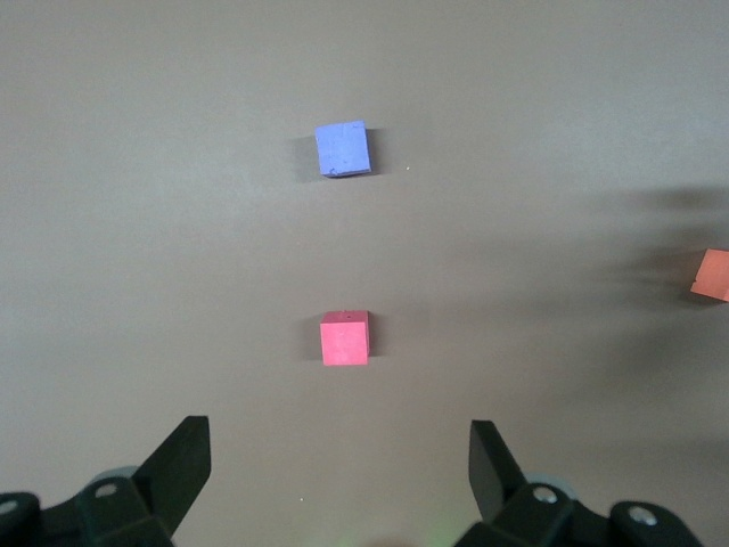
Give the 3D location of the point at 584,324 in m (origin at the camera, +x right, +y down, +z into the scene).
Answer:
(0.310, 0.065, 0.628)

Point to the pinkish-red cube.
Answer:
(343,339)

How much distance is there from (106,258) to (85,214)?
0.219 feet

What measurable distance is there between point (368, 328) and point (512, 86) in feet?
1.252

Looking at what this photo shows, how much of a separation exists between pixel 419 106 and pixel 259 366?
433 mm

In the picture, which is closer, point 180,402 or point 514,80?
point 514,80

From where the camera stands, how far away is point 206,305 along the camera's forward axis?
0.644 m

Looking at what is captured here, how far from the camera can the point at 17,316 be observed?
65.7 centimetres

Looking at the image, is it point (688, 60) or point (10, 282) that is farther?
point (10, 282)

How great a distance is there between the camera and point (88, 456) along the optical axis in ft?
2.276

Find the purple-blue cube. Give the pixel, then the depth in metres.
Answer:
(342,149), 0.542 metres

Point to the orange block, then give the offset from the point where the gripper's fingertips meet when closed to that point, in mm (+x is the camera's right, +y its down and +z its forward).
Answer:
[712,275], offset (471, -67, 421)

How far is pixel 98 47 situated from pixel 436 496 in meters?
0.807

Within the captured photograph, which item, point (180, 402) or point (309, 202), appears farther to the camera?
point (180, 402)

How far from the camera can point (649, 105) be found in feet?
1.885

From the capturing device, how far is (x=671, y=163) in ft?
1.923

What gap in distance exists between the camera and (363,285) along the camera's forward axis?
0.631 meters

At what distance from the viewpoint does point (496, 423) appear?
2.162 ft

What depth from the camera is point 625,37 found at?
1.842 feet

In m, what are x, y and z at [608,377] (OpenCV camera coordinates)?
(0.352, 0.145, 0.641)
